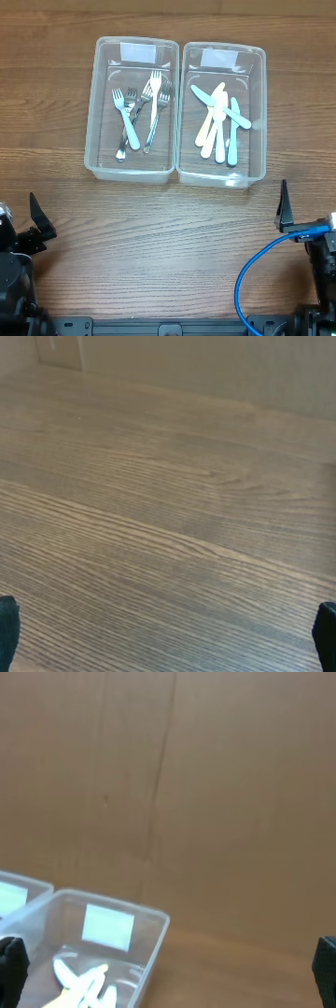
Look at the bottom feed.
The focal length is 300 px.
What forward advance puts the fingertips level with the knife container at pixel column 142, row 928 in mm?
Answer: Still 303 mm.
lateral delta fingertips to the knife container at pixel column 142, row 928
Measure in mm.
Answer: Best guess: 41 mm to the left.
